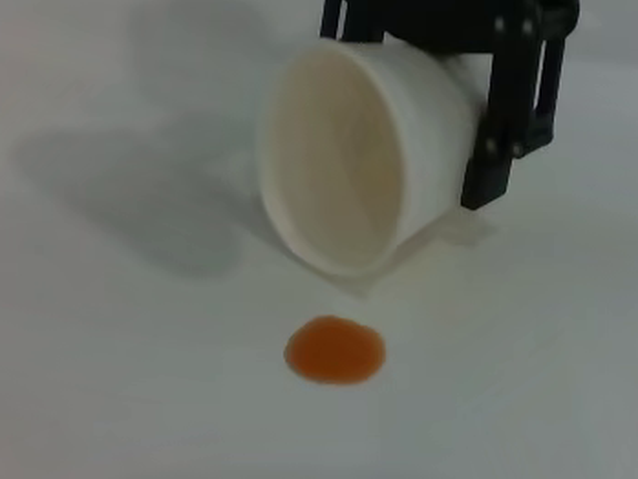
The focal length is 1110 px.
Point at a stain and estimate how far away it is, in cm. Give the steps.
Position in the image: (337, 351)
Edges: (286, 351), (384, 351)
Span in the image = 384 - 286 = 98 px
Actual span ≈ 3.2 cm
Depth = focal length · actual span / span in the image = 1110 · 3.2 / 98 = 36.2 cm
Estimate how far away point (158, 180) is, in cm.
41.5
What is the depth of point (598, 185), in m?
0.437
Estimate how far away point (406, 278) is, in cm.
38.3
